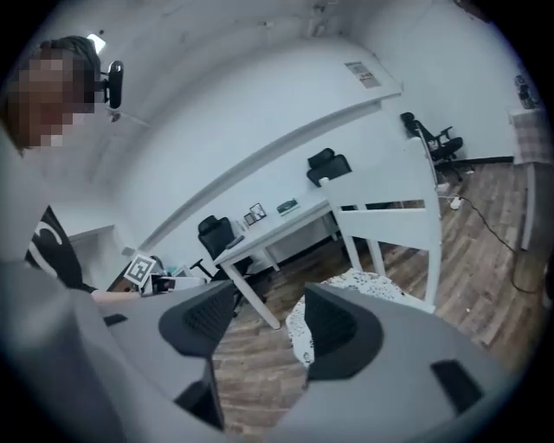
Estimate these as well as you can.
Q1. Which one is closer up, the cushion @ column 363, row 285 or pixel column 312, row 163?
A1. The cushion @ column 363, row 285 is nearer.

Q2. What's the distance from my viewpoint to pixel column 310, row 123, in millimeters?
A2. Roughly 1370 mm.

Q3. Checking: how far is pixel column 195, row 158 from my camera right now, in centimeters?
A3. Somewhere near 143.9 cm.

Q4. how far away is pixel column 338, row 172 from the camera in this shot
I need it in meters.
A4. Somewhere near 1.354 m.

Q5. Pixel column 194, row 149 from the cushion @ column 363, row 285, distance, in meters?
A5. That's roughly 2.072 m.

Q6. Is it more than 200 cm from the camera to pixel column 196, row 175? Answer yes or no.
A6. No

